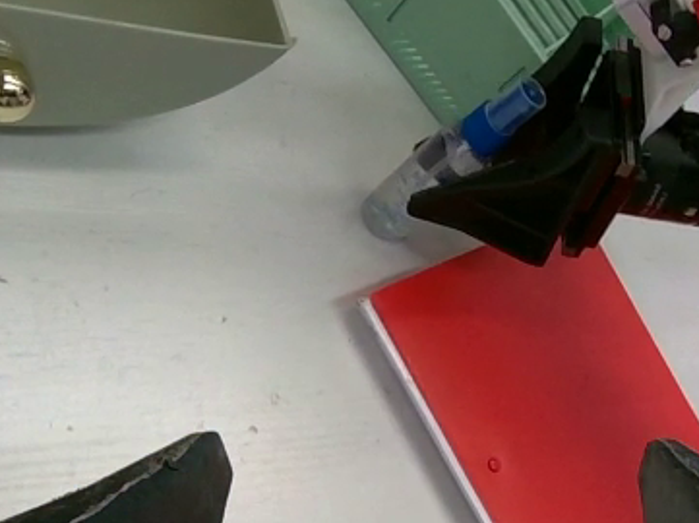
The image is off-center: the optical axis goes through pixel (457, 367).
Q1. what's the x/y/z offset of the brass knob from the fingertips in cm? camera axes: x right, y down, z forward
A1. (-15.9, -11.7, 12.1)

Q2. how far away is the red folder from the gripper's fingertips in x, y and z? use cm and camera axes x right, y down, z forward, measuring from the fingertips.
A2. (5.8, -0.4, 32.3)

